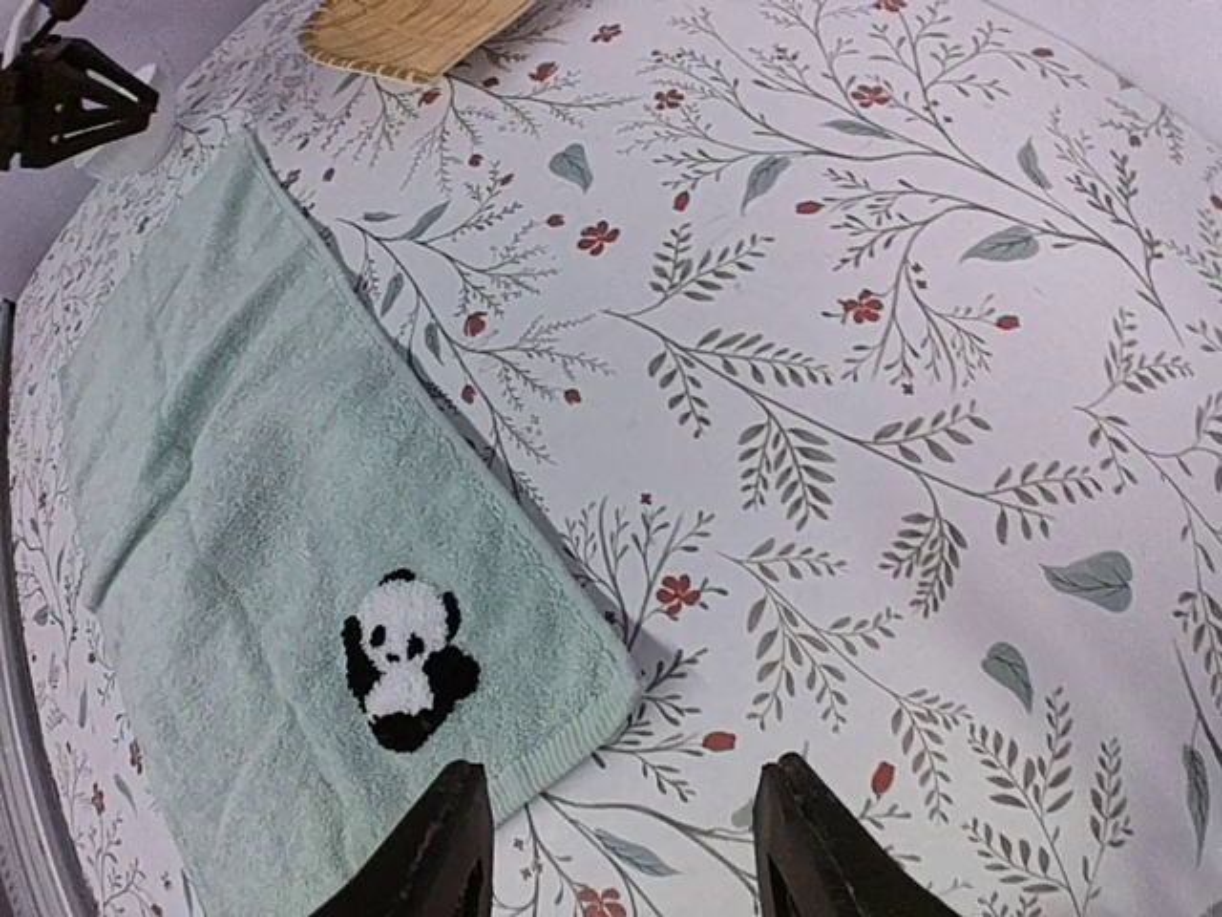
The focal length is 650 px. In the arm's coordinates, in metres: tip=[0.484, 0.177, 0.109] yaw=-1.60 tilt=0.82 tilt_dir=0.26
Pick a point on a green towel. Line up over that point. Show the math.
Green towel: pixel (337, 616)
Going straight down, the gripper lands at: (718, 731)
Gap right in the image ≈ -0.149 m
Gap up in the image ≈ 0.040 m
Image right, in the arm's axes = (cos(yaw), sin(yaw)) = (cos(-1.60), sin(-1.60)) = (-0.029, -1.000)
Image up, in the arm's axes = (-sin(yaw), cos(yaw)) = (1.000, -0.029)
Move = gap right × image right + gap up × image up = -0.149 × (-0.029, -1.000) + 0.040 × (1.000, -0.029) = (0.044, 0.148) m
Target = tip + move = (0.484, 0.177) + (0.044, 0.148) = (0.528, 0.325) m
Distance to move = √(0.044² + 0.148²) = 0.154 m
Lined up before the move (within 0.02 m)? 0.154 ≥ 0.02, so no
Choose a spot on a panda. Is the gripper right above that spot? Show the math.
Panda: pixel (409, 677)
Going straight down, the gripper lands at: (718, 731)
Gap right in the image ≈ -0.110 m
Gap up in the image ≈ 0.017 m
Image right, in the arm's axes = (cos(yaw), sin(yaw)) = (cos(-1.60), sin(-1.60)) = (-0.029, -1.000)
Image up, in the arm's axes = (-sin(yaw), cos(yaw)) = (1.000, -0.029)
Move = gap right × image right + gap up × image up = -0.110 × (-0.029, -1.000) + 0.017 × (1.000, -0.029) = (0.020, 0.110) m
Target = tip + move = (0.484, 0.177) + (0.020, 0.110) = (0.504, 0.287) m
Distance to move = √(0.020² + 0.110²) = 0.112 m
Lined up (within 0.02 m)? 0.112 ≥ 0.02, so no
